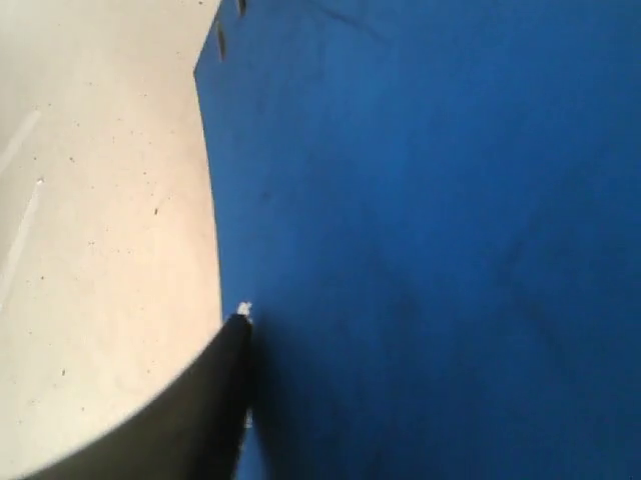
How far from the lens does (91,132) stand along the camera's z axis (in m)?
0.319

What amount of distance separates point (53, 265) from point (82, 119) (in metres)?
0.102

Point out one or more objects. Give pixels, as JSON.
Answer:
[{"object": "binder", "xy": [431, 221]}]

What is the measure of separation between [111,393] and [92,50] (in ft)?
0.819

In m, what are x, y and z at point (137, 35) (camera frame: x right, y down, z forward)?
(-0.118, -0.120, 0.324)

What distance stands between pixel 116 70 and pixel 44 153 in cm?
8.4

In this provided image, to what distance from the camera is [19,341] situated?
29.0 cm

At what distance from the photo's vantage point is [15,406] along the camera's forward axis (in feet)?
0.887

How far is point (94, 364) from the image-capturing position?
0.786ft

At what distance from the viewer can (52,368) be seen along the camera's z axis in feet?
0.855

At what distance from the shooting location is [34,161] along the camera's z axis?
14.02 inches

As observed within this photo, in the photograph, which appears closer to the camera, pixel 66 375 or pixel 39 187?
pixel 66 375

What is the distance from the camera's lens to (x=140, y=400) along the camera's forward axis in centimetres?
21.2

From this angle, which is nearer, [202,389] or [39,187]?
[202,389]

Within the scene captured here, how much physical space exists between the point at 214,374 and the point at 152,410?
0.047 ft

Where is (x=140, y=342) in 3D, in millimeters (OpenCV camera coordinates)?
(-80, 55, 224)

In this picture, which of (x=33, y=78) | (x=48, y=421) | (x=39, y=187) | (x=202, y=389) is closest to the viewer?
(x=202, y=389)

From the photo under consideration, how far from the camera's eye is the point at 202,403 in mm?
78
